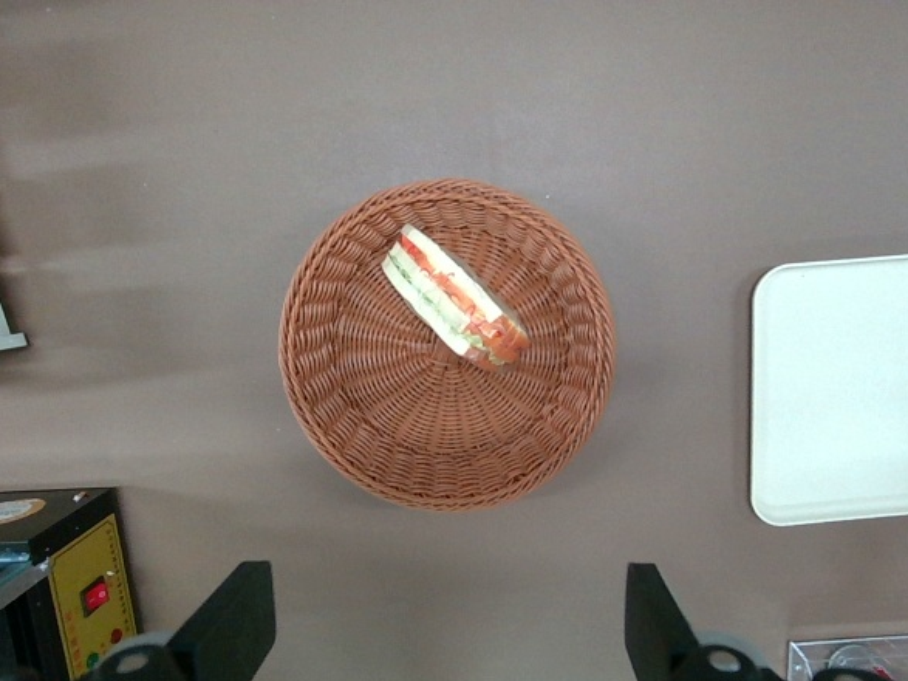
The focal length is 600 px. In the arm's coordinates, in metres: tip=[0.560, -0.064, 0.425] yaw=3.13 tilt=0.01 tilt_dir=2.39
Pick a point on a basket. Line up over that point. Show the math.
Basket: at (389, 418)
Where the gripper would land: (479, 360)
Error right in the picture ≈ -0.088 m
Error up in the picture ≈ -0.057 m
Picture right, in the arm's axes = (cos(yaw), sin(yaw)) = (cos(3.13), sin(3.13)) = (-1.000, 0.012)
Picture up, in the arm's axes = (-sin(yaw), cos(yaw)) = (-0.012, -1.000)
Move = error right · picture right + error up · picture up = -0.088 · (-1.000, 0.012) + (-0.057) · (-0.012, -1.000) = (0.089, 0.056) m
Target = tip + move = (0.560, -0.064) + (0.089, 0.056) = (0.649, -0.008) m
Length of the move = √(0.089² + 0.056²) = 0.105 m
Lined up to begin with (within 0.02 m)? 0.105 ≥ 0.02, so no
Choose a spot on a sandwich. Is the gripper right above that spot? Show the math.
Sandwich: at (454, 296)
Where the gripper would land: (479, 360)
Error right in the picture ≈ -0.018 m
Error up in the picture ≈ 0.063 m
Picture right, in the arm's axes = (cos(yaw), sin(yaw)) = (cos(3.13), sin(3.13)) = (-1.000, 0.012)
Picture up, in the arm's axes = (-sin(yaw), cos(yaw)) = (-0.012, -1.000)
Move = error right · picture right + error up · picture up = -0.018 · (-1.000, 0.012) + 0.063 · (-0.012, -1.000) = (0.017, -0.063) m
Target = tip + move = (0.560, -0.064) + (0.017, -0.063) = (0.577, -0.127) m
Length of the move = √(0.017² + (-0.063)²) = 0.065 m
Lined up (within 0.02 m)? 0.065 ≥ 0.02, so no
